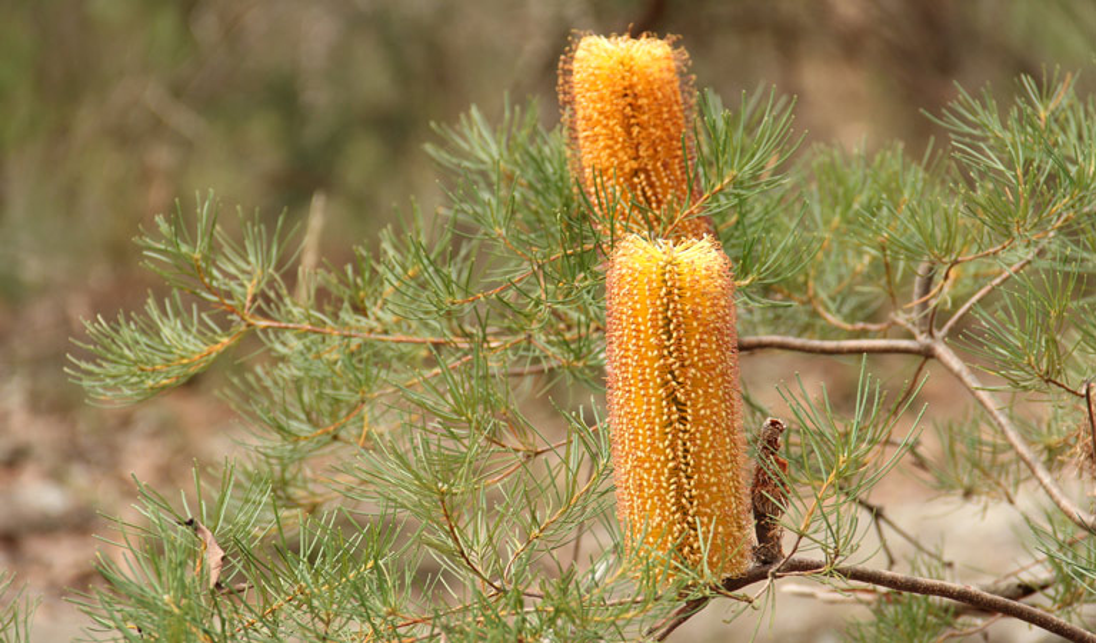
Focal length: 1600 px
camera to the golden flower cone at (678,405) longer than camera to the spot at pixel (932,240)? No
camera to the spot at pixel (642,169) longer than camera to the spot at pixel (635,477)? Yes
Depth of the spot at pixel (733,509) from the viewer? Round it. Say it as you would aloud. Seventy-seven centimetres
